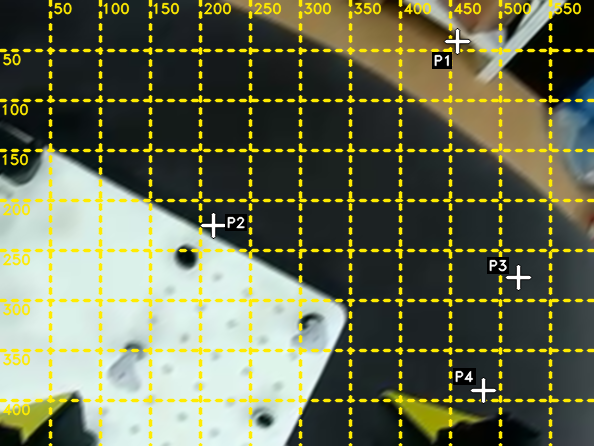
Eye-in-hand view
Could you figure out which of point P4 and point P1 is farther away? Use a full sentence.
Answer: Depth comparison of point P4 and point P1: the farther is point P1.
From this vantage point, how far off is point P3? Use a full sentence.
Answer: Relative to the camera, point P3 sits at a depth of 11.3 inches.
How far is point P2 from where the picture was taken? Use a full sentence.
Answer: As far as I can tell, point P2 is 9.5 inches from the camera.
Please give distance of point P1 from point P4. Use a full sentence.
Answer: The vector from point P1 to point P4 has a length of 63.3 inches.
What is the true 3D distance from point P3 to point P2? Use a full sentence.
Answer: The direct distance between point P3 and point P2 works out to 9.2 inches.
